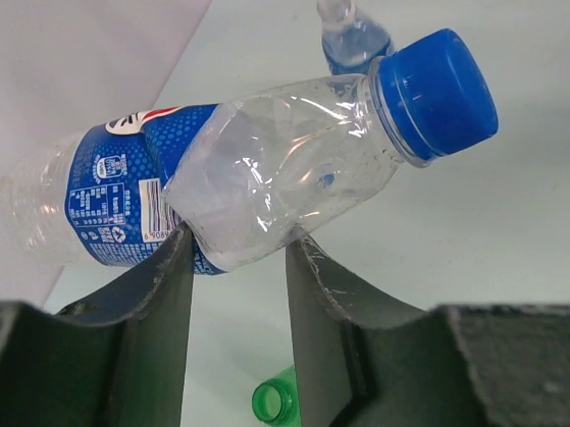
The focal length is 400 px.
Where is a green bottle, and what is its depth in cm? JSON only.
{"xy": [276, 395], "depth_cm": 28.1}
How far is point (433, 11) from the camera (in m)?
0.531
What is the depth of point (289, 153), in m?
0.115
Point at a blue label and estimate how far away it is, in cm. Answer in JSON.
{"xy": [126, 157], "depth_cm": 16.1}
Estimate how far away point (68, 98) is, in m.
0.659
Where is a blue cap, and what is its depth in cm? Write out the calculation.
Position in the image: (434, 90)
Edges: (413, 43), (461, 150)
Span in pixels = sqrt((461 - 413)^2 + (150 - 43)^2) = 117 px
True span: about 2.9 cm
Depth = focal length * true span / span in pixels = 400 * 2.9 / 117 = 9.9 cm
